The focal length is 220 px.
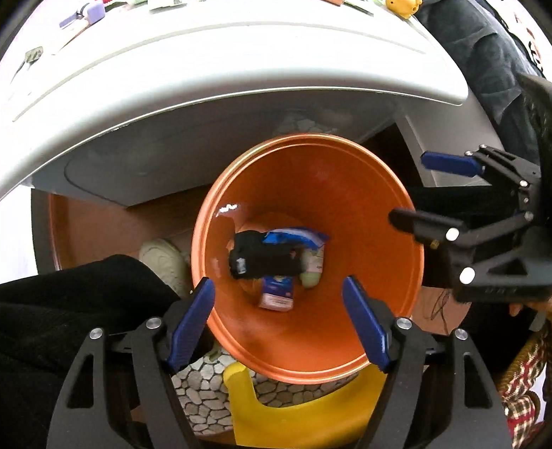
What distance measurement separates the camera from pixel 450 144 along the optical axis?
1.048ft

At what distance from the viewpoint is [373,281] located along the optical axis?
10.06 inches

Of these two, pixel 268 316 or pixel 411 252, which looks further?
pixel 268 316

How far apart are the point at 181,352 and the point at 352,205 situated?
0.833 feet

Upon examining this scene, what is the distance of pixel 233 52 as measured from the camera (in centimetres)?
10.3

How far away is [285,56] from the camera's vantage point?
0.109 m

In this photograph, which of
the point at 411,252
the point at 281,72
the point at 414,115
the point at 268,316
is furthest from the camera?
the point at 414,115

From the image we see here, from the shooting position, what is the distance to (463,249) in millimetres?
77

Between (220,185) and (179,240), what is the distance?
306mm

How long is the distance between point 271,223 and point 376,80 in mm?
266

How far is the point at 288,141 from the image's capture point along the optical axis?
0.183m

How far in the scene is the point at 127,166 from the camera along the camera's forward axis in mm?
195

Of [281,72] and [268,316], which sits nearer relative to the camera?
[281,72]

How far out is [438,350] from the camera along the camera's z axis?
2.14 inches

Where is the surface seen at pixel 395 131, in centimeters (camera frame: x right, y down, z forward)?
(31.3, -24.6, 47.2)

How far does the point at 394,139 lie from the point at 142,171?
0.571m

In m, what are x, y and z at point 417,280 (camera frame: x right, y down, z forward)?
(0.152, 0.060, 0.193)

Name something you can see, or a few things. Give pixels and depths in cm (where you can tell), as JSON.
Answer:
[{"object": "orange bin", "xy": [366, 208], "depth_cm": 25.4}, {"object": "black sock", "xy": [260, 260]}, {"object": "pebble-pattern mat", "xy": [204, 396], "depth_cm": 35.4}, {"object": "blue packet", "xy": [296, 237]}, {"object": "white table", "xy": [207, 67], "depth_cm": 9.9}, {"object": "pale green bottle", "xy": [311, 264]}]
